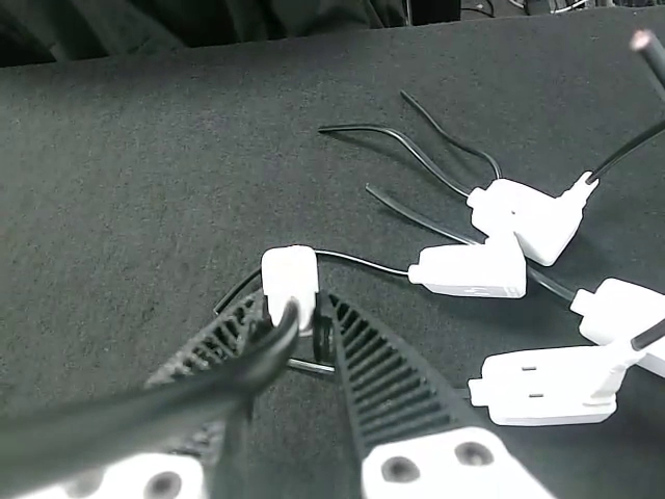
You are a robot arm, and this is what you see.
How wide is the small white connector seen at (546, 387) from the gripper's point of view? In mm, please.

31 mm

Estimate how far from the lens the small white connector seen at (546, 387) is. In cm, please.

20 cm

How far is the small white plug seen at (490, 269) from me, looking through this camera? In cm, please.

24 cm

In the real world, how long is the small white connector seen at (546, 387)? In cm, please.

6 cm

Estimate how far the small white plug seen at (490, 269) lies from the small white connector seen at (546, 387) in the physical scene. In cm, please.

6 cm

